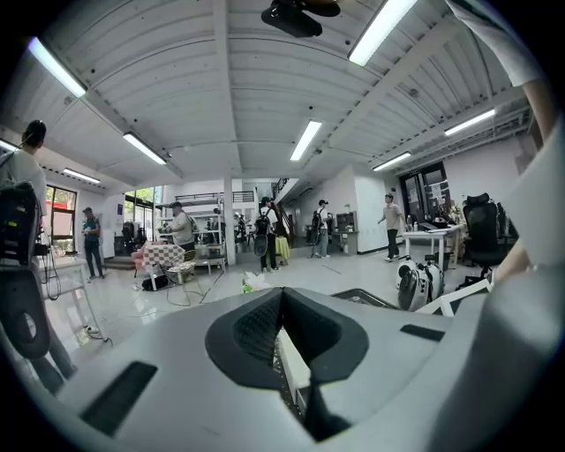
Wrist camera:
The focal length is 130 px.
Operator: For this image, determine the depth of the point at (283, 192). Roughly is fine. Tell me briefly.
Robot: Roughly 5.2 metres from the viewpoint.
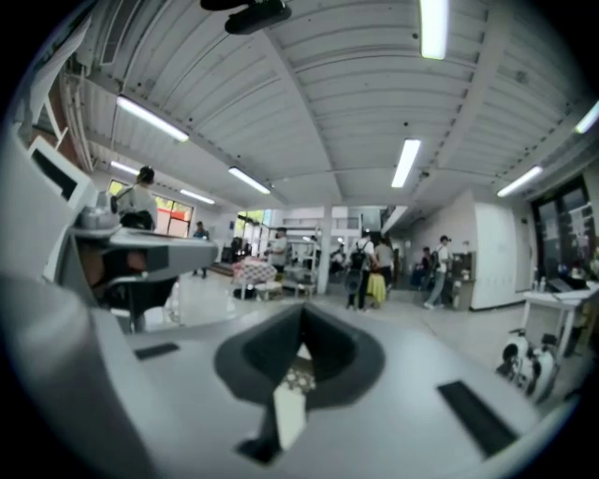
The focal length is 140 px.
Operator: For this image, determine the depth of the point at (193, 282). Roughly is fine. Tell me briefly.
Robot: Roughly 3.1 metres from the viewpoint.
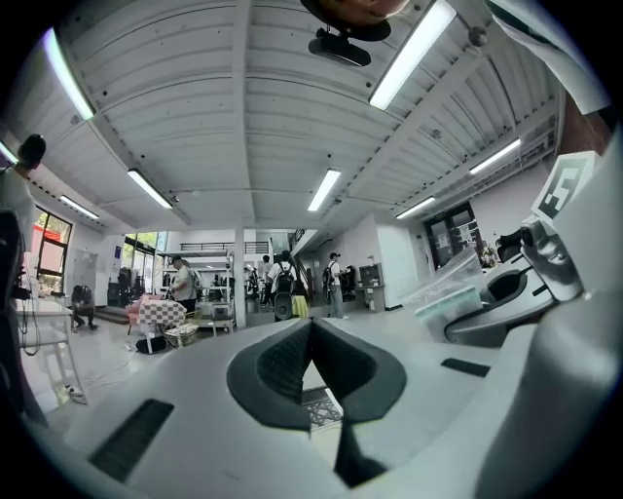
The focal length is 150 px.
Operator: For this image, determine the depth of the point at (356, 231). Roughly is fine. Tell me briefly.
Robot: Roughly 4.6 metres from the viewpoint.
